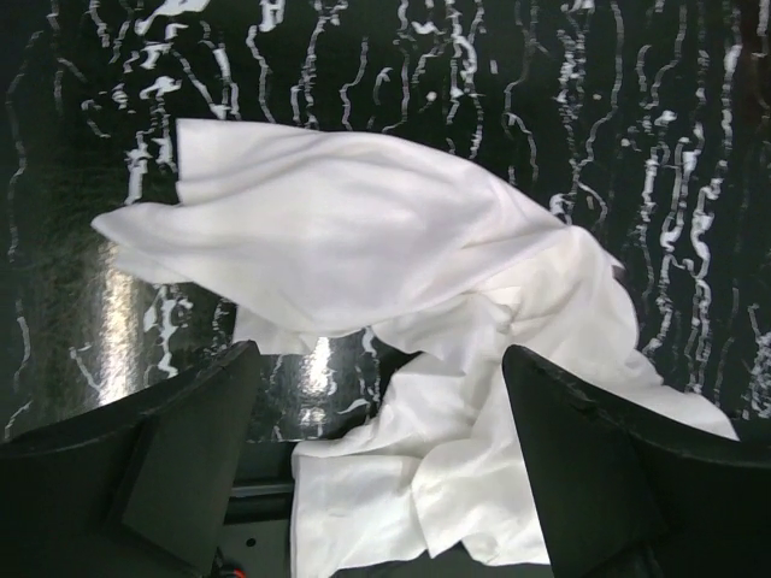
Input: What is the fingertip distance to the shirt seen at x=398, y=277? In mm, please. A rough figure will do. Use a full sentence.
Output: From the fingertips, the distance to the shirt seen at x=398, y=277 comes to 154 mm.
